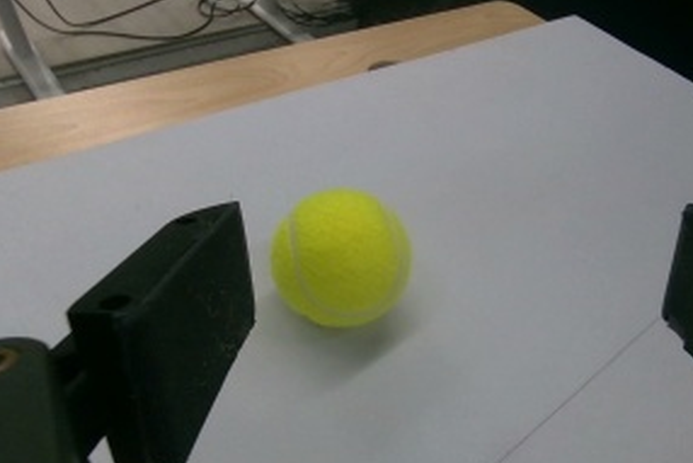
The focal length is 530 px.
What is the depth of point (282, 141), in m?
0.363
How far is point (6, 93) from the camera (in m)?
1.415
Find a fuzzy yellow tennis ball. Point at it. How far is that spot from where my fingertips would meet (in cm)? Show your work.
Where the fingertips would meet: pixel (449, 256), depth ≈ 10.8 cm
Fuzzy yellow tennis ball: pixel (342, 258), depth ≈ 22.6 cm
Forward = object depth - fingertip depth = 22.6 - 10.8 = 11.8 cm
Right of the fingertips ≈ -4.0 cm
Down from the fingertips ≈ -0.4 cm
Distance = √(forward² + right² + down²) = √(11.8² + (-4.0)² + (-0.4)²) = 12.5 cm
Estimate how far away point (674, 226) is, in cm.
37.1
